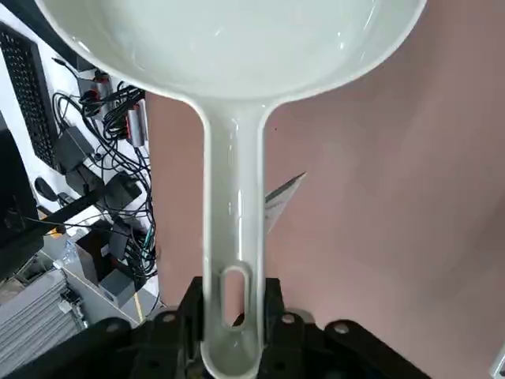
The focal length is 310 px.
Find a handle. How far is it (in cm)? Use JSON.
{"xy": [233, 197], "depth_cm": 15.3}
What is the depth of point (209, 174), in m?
0.148
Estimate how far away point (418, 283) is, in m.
0.533
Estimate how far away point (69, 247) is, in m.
1.141
